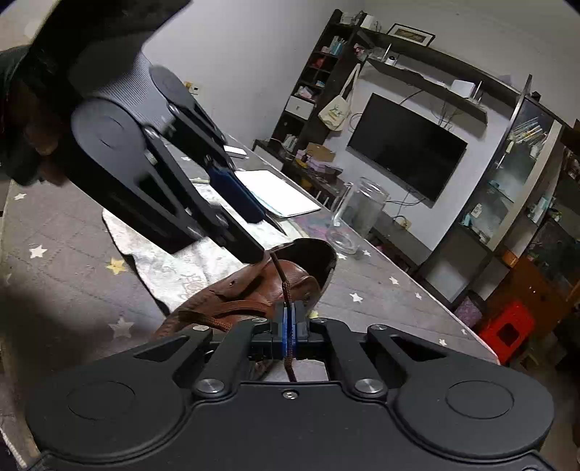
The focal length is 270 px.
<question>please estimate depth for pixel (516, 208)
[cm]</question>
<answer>139.1 centimetres</answer>
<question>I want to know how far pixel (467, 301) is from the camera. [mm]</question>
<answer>1724 millimetres</answer>
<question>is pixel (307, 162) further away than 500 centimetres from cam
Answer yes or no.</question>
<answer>no</answer>
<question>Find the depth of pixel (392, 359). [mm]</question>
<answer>67 millimetres</answer>
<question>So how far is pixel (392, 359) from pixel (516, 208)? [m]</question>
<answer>2.052 metres</answer>
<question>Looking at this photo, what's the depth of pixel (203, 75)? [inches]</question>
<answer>72.7 inches</answer>
